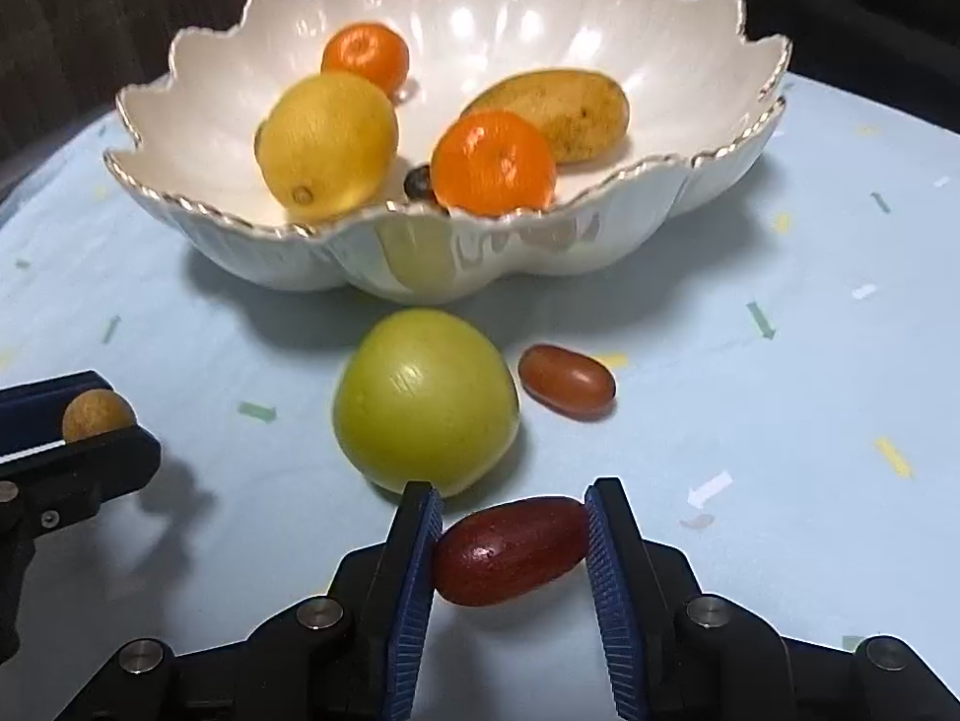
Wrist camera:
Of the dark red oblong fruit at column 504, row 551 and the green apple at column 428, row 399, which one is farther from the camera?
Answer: the green apple
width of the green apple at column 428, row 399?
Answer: 0.043m
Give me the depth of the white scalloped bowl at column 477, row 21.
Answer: 0.322m
